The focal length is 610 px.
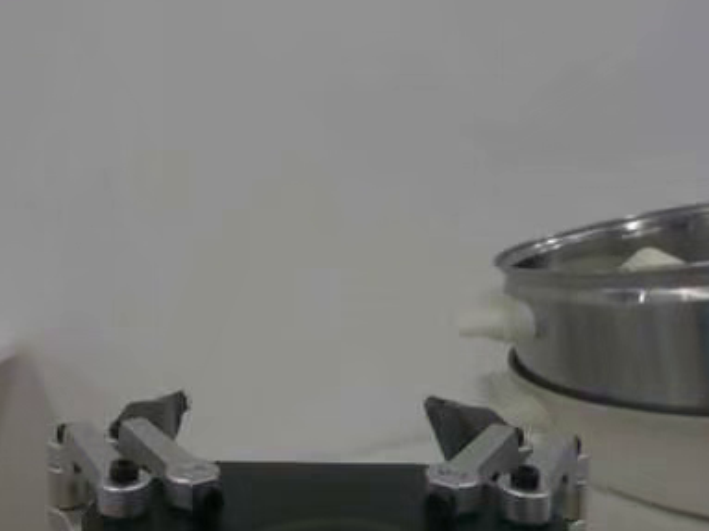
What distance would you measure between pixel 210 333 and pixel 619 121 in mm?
506

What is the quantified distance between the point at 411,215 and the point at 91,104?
379mm

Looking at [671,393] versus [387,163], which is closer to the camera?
[671,393]

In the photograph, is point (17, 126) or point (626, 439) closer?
point (626, 439)

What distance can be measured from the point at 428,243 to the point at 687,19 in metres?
0.37

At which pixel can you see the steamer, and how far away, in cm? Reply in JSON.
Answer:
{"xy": [689, 313], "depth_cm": 30.2}

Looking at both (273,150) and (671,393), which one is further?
(273,150)

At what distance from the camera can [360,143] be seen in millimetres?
675

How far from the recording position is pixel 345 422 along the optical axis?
69.0 centimetres

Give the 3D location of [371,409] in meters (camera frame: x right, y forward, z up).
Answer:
(0.016, 0.691, -0.161)

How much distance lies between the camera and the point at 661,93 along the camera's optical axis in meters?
0.69

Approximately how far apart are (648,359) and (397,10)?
49.0 cm

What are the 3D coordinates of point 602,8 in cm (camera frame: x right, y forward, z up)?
(26.6, 68.6, 27.9)

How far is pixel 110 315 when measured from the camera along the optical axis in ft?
2.18

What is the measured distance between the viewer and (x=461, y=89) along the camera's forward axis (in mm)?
680

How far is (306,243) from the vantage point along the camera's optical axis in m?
0.68

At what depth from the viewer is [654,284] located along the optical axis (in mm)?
312

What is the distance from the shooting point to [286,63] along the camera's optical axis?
66.5cm
